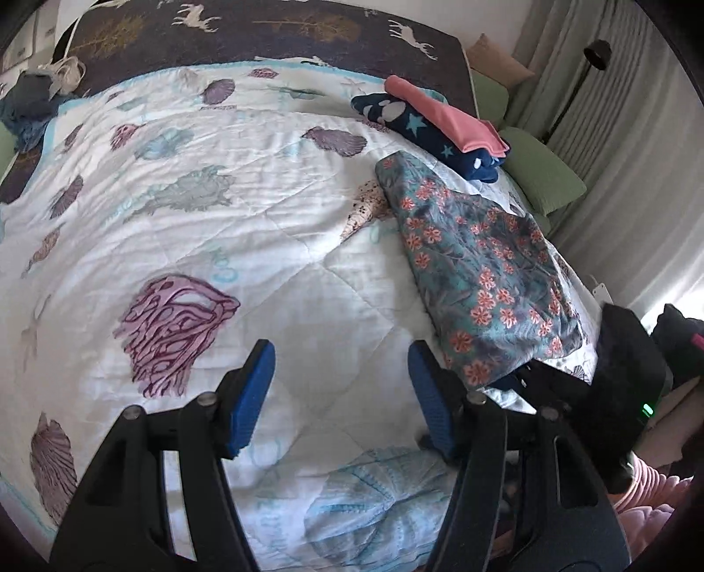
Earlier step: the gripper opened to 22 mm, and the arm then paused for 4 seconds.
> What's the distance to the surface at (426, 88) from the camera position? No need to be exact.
The z-distance from the camera to the surface at (426, 88) is 883mm.
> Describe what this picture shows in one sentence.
Open black gripper jaws with blue pads face a white shell-patterned quilt, with folded fabrics on it and a second black gripper at the right.
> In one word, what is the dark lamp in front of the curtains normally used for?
Lighting
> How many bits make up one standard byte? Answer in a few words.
Eight bits
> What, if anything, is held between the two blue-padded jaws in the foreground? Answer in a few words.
Nothing, they are empty
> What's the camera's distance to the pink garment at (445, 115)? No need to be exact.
The pink garment at (445, 115) appears at a camera distance of 424mm.
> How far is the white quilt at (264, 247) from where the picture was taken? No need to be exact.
The camera's distance to the white quilt at (264, 247) comes out to 231mm.
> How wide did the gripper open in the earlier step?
The gripper opened to 22 mm.
